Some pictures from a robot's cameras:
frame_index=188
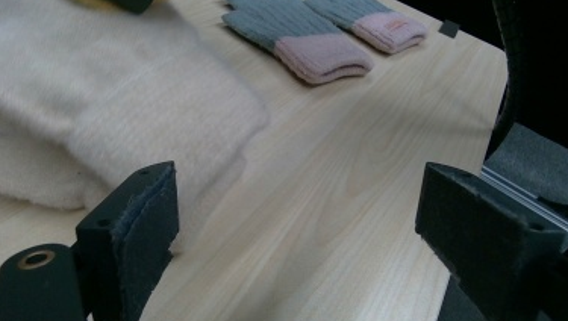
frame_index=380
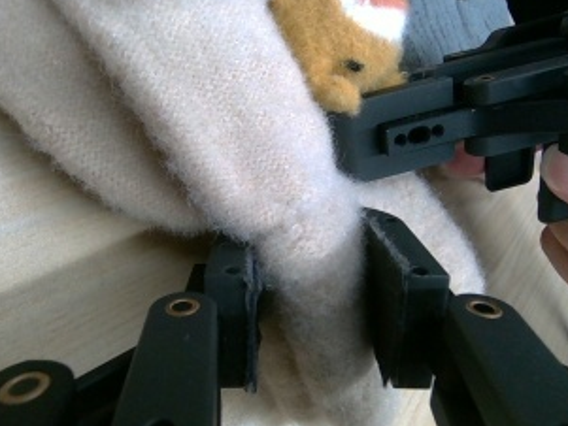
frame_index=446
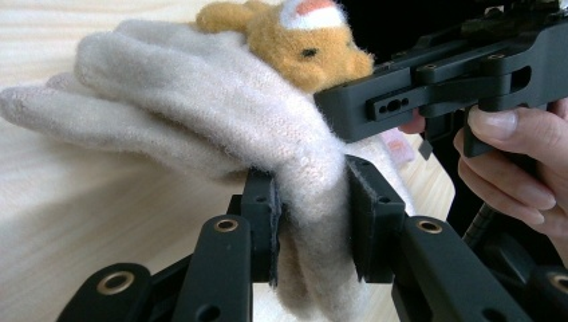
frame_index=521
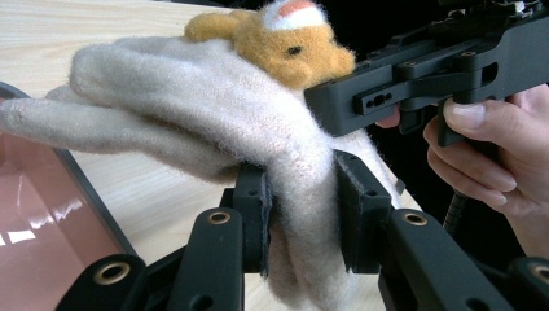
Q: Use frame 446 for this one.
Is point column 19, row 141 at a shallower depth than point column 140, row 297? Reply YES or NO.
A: NO
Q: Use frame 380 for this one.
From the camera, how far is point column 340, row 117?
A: 0.110 m
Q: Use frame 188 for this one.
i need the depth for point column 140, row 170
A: 0.086 m
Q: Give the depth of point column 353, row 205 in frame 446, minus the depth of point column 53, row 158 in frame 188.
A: -0.062 m
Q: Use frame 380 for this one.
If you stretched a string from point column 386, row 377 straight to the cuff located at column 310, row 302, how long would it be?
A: 0.021 m
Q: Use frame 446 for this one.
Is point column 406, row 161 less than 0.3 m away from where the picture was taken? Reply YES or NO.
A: NO
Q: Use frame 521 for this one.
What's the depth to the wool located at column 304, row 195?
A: 0.084 m
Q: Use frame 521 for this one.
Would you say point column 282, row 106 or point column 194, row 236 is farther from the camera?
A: point column 282, row 106
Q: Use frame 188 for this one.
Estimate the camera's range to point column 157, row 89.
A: 0.125 m
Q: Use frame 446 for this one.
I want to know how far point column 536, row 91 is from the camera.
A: 0.117 m
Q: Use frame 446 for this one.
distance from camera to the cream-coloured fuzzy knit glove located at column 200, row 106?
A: 0.088 m
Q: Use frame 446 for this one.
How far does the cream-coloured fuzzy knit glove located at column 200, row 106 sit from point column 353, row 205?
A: 0.055 m
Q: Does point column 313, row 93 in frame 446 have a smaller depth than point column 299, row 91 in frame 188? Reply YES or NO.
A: YES
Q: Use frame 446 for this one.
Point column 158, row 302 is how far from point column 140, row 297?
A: 0.010 m
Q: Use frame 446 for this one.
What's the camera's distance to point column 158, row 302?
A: 0.059 m
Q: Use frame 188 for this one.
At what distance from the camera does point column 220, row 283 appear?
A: 0.151 m
